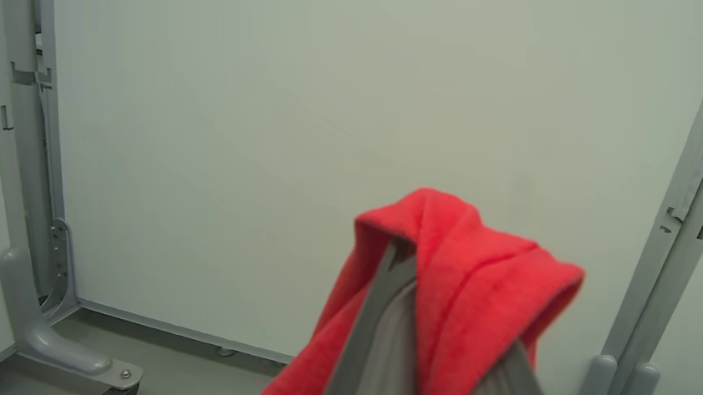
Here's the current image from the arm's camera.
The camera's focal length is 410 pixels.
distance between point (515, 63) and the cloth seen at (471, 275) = 52.4 cm
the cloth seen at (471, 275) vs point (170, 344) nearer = the cloth seen at (471, 275)
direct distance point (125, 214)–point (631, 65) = 83.0 cm
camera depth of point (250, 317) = 77.4 cm
